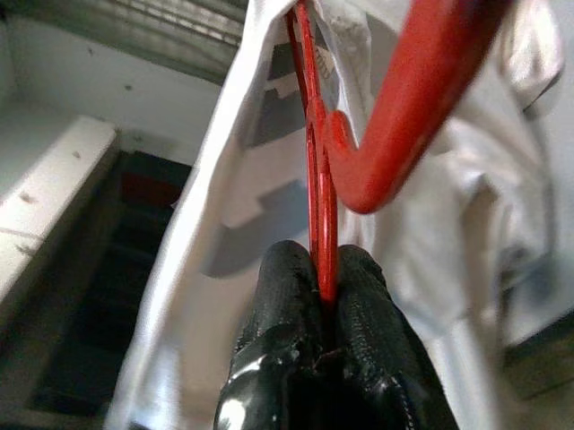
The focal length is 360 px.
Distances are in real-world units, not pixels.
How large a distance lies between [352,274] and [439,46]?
45 mm

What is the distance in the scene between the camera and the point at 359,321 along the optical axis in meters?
0.063

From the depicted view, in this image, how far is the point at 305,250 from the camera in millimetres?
85

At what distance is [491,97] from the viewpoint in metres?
0.262

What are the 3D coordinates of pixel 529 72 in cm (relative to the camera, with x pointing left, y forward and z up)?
(-16.5, 24.6, 9.5)

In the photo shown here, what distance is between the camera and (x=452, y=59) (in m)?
0.045

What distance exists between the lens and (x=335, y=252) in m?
0.076

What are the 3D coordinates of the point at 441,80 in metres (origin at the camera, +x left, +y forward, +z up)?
(-0.020, 0.046, 0.017)

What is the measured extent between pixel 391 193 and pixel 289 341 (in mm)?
28

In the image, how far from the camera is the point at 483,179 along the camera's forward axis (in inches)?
9.70

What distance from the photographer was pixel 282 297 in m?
0.067

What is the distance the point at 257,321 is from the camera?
0.213 feet

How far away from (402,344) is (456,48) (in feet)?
0.146

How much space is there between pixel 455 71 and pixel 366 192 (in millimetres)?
19

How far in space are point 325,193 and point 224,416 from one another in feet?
0.147

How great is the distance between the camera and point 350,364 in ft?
0.193

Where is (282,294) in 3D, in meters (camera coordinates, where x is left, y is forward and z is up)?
(0.001, 0.068, -0.016)
